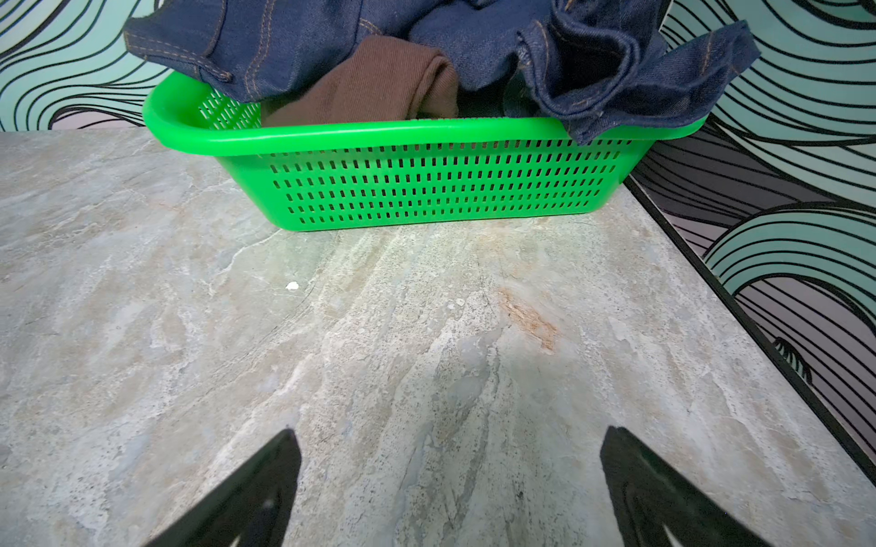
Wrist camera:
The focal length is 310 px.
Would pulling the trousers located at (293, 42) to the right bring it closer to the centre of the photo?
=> yes
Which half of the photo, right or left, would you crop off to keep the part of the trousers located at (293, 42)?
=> right
